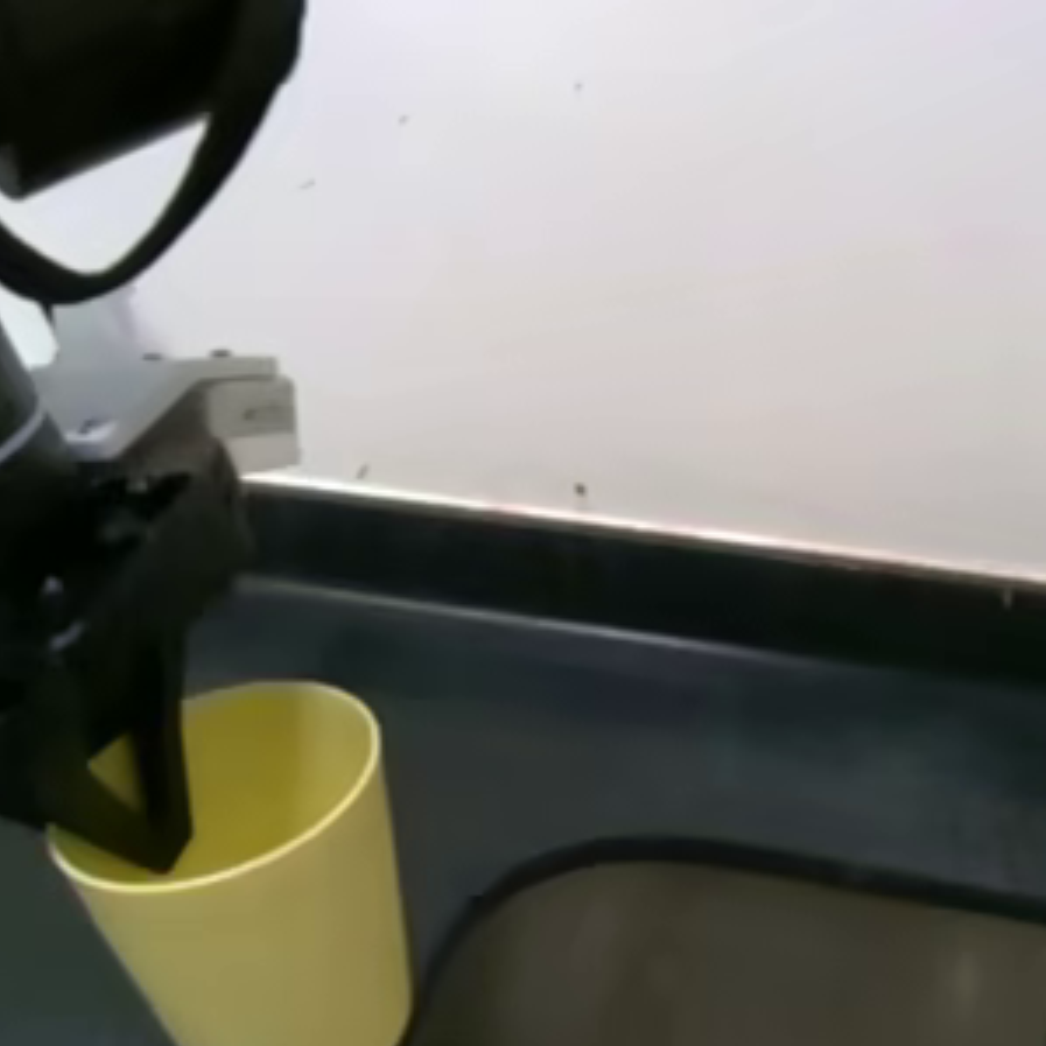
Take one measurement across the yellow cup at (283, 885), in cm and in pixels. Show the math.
True size ≈ 6.3 cm
Opposite edges: (138, 981), (386, 818)
Size in the image = √((386 - 138)² + (981 - 818)²) = 297 px
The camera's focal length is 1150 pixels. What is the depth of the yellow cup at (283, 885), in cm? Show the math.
Distance = focal length · true size / size in the image = 1150 · 6.3 / 297 = 24.4 cm
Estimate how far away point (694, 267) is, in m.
0.45
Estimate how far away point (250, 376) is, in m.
0.29
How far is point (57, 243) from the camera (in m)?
0.51
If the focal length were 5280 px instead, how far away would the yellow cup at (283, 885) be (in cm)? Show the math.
Distance = focal length · true size / size in the image = 5280 · 6.3 / 297 = 112.0 cm
